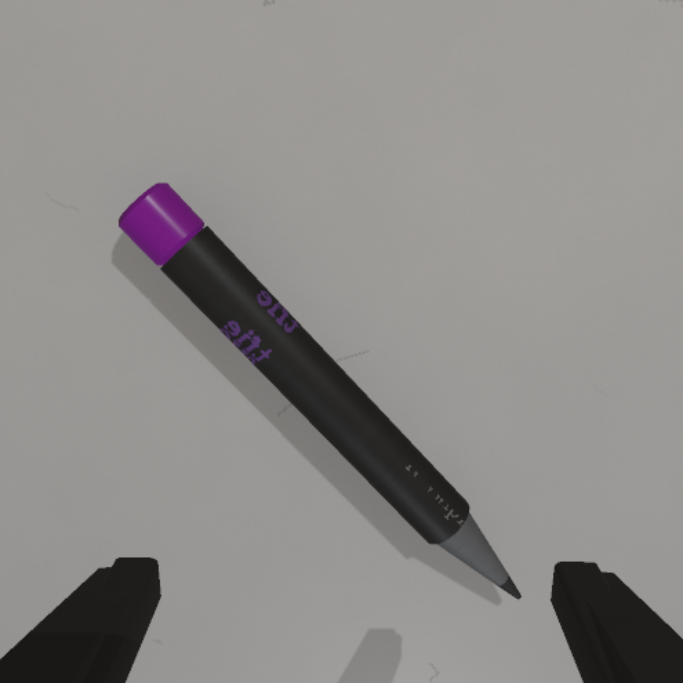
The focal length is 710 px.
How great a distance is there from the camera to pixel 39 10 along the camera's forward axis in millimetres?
138

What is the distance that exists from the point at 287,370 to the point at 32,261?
2.35 inches

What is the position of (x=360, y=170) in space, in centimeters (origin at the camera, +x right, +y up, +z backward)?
(0.4, 3.5, -14.6)

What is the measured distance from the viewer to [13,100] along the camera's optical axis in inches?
5.62

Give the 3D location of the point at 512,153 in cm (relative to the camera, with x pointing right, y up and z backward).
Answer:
(3.5, 3.9, -14.5)

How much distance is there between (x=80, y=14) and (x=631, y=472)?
0.153 metres

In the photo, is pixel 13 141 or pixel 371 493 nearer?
pixel 13 141

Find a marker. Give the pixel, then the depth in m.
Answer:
(307, 375), 0.145 m

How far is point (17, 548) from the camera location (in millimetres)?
170

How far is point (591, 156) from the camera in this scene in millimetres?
145

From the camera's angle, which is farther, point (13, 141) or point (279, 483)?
point (279, 483)

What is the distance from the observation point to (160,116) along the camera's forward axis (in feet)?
0.470

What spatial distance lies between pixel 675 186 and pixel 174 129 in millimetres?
104

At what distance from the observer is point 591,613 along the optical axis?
0.316 ft

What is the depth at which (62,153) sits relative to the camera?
0.477 feet

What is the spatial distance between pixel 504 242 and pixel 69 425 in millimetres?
105

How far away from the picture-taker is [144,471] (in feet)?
0.541
